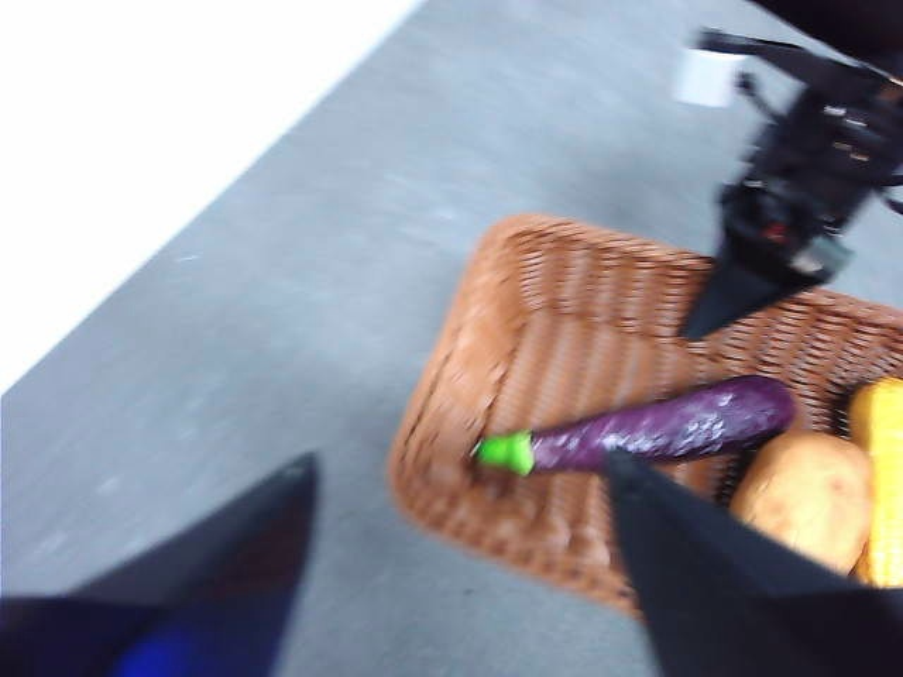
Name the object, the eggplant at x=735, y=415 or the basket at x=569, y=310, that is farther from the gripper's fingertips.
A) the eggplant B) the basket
B
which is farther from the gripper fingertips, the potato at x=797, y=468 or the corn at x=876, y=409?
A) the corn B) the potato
A
